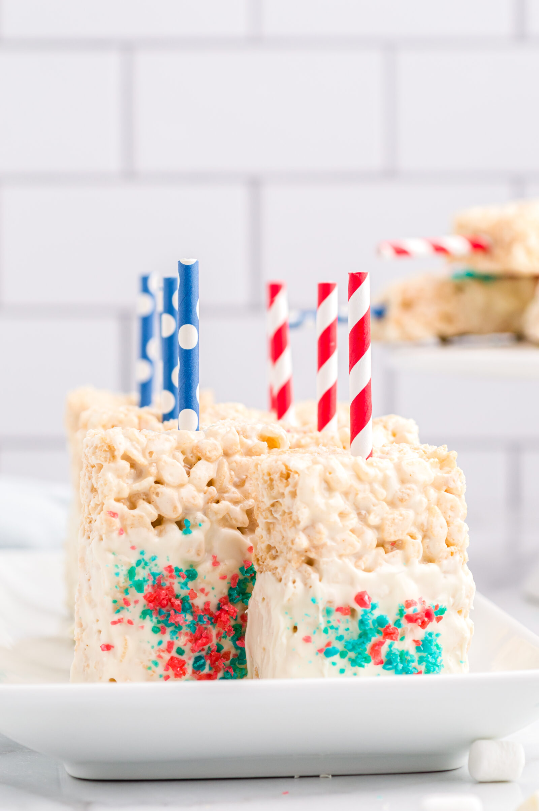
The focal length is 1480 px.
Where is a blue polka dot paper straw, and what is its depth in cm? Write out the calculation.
Location: (187, 344)
Edge pixels: (187, 259), (187, 429)
Apparent size = 429 - 259 = 170 px
Real size ≈ 5.0 cm
Depth = focal length · real size / apparent size = 1480 · 5.0 / 170 = 43.5 cm
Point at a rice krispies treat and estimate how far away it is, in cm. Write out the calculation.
Location: (166, 551)
Edge pixels: (142, 680), (190, 432)
Apparent size = √((190 - 142)² + (680 - 432)²) = 253 px
Real size ≈ 7.2 cm
Depth = focal length · real size / apparent size = 1480 · 7.2 / 253 = 42.1 cm
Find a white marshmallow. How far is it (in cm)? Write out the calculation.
Location: (496, 761)
Edge pixels: (468, 762), (524, 759)
Apparent size = √((524 - 468)² + (762 - 759)²) = 56 px
Real size ≈ 1.5 cm
Depth = focal length · real size / apparent size = 1480 · 1.5 / 56 = 39.6 cm
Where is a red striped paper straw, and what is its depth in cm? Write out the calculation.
Location: (359, 362)
Edge pixels: (357, 273), (364, 458)
Apparent size = √((364 - 357)² + (458 - 273)²) = 185 px
Real size ≈ 5.3 cm
Depth = focal length · real size / apparent size = 1480 · 5.3 / 185 = 42.4 cm
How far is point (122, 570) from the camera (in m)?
0.415
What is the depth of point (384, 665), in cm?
40.3
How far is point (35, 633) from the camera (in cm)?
51.3
